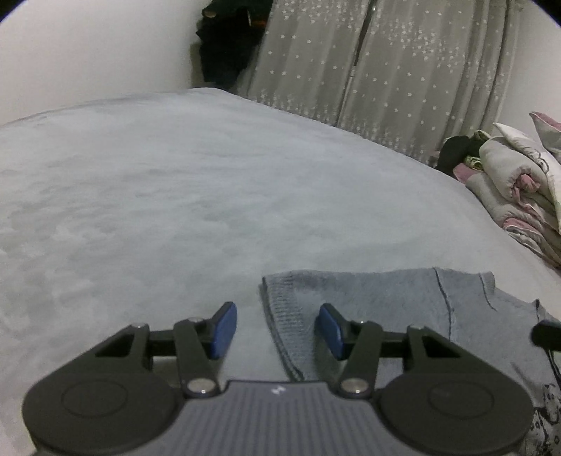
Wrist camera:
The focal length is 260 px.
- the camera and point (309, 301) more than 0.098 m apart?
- Yes.
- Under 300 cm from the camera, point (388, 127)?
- Yes.
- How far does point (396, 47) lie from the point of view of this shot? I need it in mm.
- 1522 mm.
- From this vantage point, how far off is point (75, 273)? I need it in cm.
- 13.4 cm.
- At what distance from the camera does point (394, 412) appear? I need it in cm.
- 4.7 cm.
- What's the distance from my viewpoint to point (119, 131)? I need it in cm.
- 39.0 cm.
